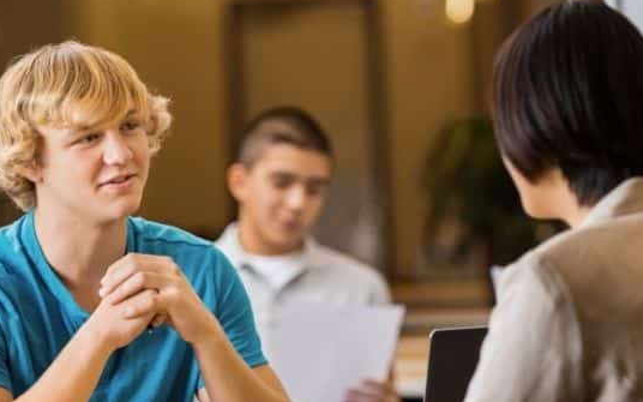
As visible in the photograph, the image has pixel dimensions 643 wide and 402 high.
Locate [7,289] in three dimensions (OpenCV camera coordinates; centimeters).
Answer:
(-50, 14, 383)

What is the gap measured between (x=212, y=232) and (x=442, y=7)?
132 inches

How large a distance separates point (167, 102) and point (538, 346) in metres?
1.87

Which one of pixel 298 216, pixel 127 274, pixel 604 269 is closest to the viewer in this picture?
pixel 604 269

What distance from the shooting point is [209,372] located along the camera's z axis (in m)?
3.74

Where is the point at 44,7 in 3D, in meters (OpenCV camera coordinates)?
(-1.99, -1.39, 17.46)

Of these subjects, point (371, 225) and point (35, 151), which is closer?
point (35, 151)

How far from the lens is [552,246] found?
2508mm

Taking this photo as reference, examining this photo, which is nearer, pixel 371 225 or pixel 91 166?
pixel 91 166

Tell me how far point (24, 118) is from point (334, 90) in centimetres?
1836

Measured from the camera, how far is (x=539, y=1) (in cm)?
1558

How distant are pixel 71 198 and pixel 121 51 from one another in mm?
17928

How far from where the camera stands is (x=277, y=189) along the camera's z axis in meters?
6.66

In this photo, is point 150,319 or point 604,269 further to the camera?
point 150,319

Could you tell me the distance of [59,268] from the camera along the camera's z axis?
396cm

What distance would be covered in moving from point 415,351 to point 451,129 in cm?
222

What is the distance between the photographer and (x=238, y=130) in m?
22.5

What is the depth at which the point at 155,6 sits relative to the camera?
2283 cm

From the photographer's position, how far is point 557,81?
102 inches

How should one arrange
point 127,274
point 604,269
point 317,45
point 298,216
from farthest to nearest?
point 317,45
point 298,216
point 127,274
point 604,269

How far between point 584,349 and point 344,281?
4.35 meters

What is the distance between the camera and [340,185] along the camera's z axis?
881 inches

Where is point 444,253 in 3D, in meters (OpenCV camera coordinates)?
(1.10, 0.47, 21.71)
